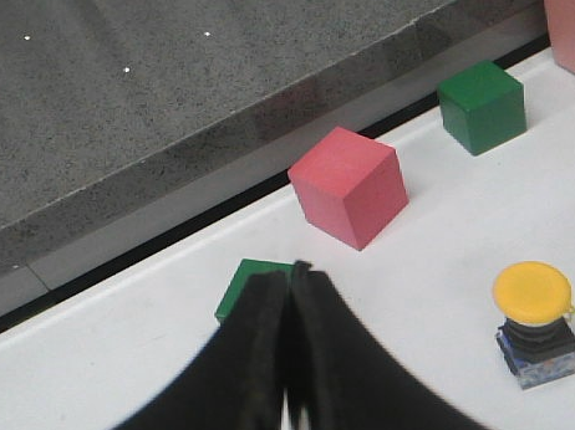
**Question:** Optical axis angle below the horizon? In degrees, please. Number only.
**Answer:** 43

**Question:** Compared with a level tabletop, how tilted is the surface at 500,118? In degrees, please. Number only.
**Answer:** 90

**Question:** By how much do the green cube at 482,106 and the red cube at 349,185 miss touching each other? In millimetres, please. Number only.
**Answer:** 64

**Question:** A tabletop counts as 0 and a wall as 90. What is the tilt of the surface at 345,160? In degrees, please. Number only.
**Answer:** 1

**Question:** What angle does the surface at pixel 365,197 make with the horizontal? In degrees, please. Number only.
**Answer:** 90

